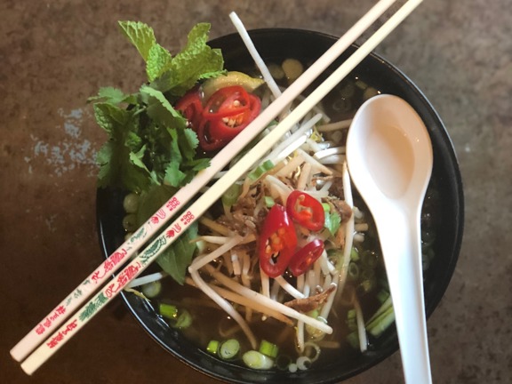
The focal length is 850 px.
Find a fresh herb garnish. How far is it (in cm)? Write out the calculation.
Location: (156, 130)
Endpoints: (151, 28), (160, 265)
Apparent span = sqrt((160 - 151)**2 + (265 - 28)**2) = 237 px
True span ~ 12.1 cm
Distance = focal length * true span / apparent span = 850 * 12.1 / 237 = 43.4 cm
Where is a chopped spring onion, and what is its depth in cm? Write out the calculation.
Location: (381, 318)
Endpoints: (372, 334), (392, 301)
Apparent span = sqrt((392 - 372)**2 + (334 - 301)**2) = 39 px
True span ~ 2.1 cm
Distance = focal length * true span / apparent span = 850 * 2.1 / 39 = 45.8 cm
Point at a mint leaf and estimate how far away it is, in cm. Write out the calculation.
Location: (191, 64)
Endpoints: (166, 92), (209, 24)
Apparent span = sqrt((209 - 166)**2 + (92 - 24)**2) = 80 px
True span ~ 4.1 cm
Distance = focal length * true span / apparent span = 850 * 4.1 / 80 = 43.6 cm
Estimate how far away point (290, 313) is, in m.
0.450
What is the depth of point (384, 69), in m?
0.457
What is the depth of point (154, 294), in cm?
46.8
